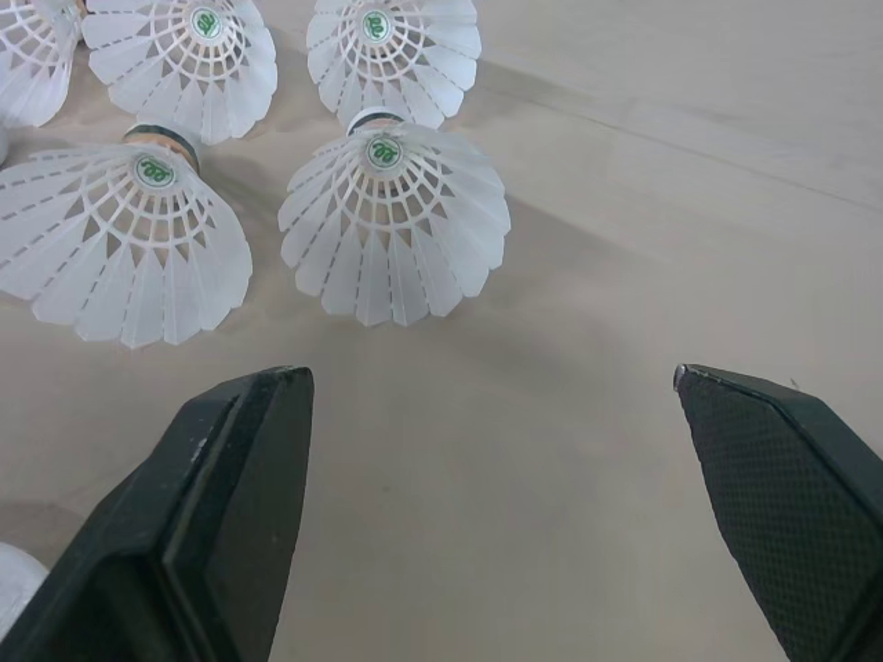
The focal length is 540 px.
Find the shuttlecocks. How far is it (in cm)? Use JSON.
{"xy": [393, 222], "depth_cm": 17.1}
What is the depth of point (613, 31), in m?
0.268
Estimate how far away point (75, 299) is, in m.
0.158
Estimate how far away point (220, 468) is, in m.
0.062
